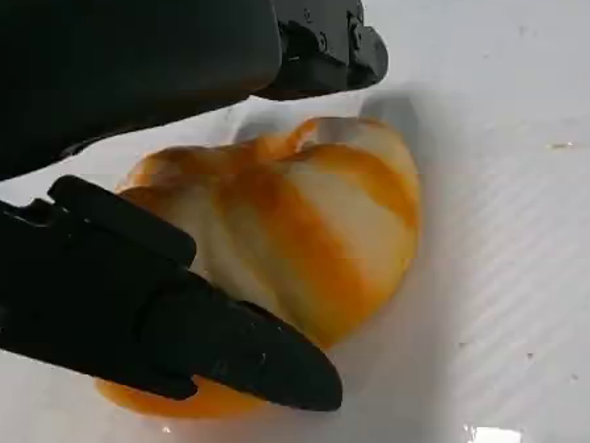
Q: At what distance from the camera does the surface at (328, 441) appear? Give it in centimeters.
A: 12.6 cm
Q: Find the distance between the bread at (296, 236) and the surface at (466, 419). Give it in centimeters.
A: 5.6 cm
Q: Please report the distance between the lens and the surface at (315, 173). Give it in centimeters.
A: 13.4 cm
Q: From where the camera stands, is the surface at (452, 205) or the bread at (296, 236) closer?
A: The bread at (296, 236)
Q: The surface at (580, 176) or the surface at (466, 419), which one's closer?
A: The surface at (466, 419)
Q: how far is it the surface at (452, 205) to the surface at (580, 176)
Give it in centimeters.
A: 3.4 cm
